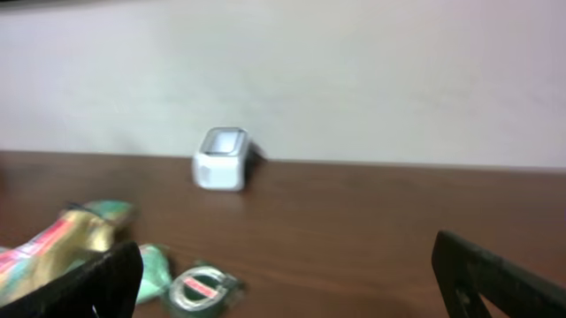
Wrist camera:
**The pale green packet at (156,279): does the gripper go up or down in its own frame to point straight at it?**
You'd move down.

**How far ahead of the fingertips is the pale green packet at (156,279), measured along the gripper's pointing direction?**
15.8 centimeters or so.

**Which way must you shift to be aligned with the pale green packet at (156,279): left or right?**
Confirmed: left.

